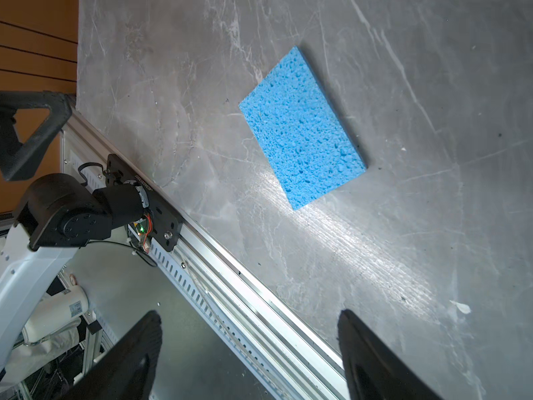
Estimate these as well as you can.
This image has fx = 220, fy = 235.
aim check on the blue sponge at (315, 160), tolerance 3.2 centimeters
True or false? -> False.
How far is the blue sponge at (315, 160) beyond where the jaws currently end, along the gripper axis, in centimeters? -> About 13.6 centimeters, forward only.
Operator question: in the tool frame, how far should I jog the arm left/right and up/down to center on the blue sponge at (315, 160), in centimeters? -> Shift 6.3 centimeters right and 2.0 centimeters up.
